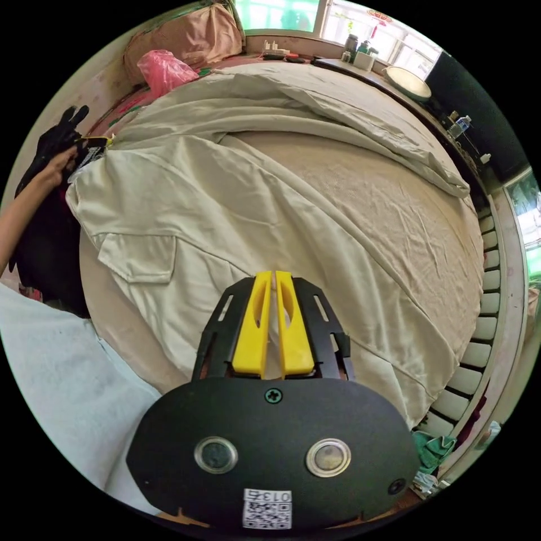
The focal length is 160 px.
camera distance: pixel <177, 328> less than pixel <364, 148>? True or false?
True
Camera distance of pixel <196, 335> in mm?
About 164 mm.
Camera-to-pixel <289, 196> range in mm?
186 mm or so.
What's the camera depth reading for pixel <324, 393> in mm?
44 mm, roughly.
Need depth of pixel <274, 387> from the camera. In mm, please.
Maybe 47 mm.
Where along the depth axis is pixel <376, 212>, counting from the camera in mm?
I'd say 203 mm.
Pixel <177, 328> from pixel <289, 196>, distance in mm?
They're about 214 mm apart.
